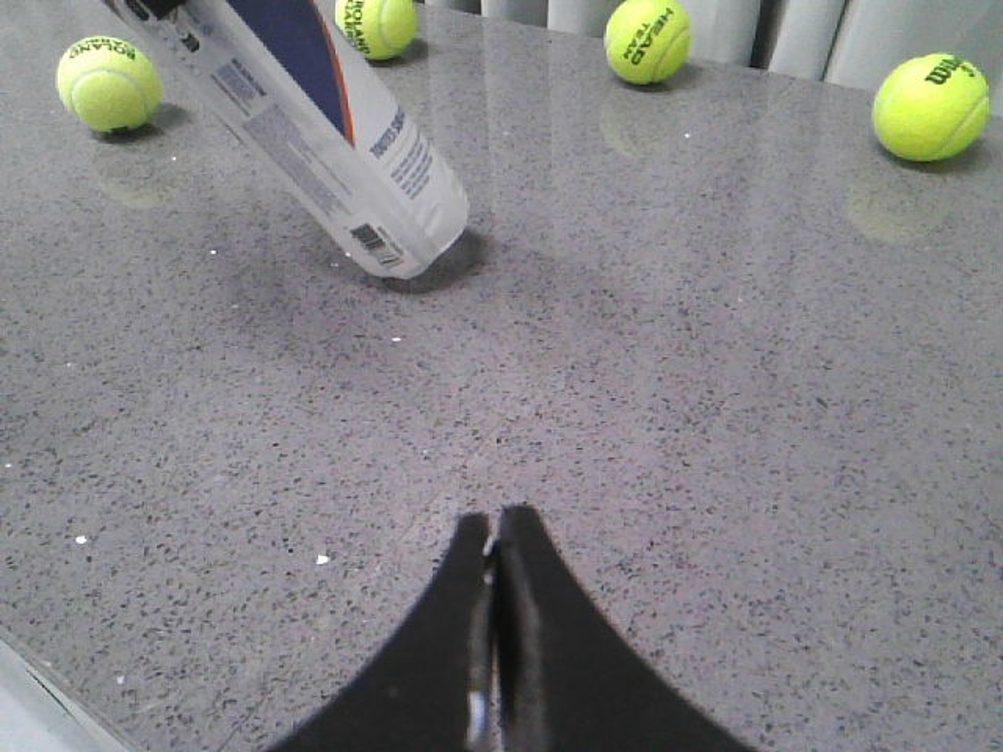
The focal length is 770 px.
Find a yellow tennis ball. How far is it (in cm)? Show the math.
Pixel: (105, 79)
Edges: (81, 117), (135, 49)
Size in the image = sqrt((135 - 81)^2 + (117 - 49)^2) = 87 px
Physical size ≈ 6.3 cm
Distance from the camera = focal length * physical size / size in the image = 770 * 6.3 / 87 = 55.8 cm
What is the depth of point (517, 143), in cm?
55.8
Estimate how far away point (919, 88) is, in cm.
48.5
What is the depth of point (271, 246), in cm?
47.0
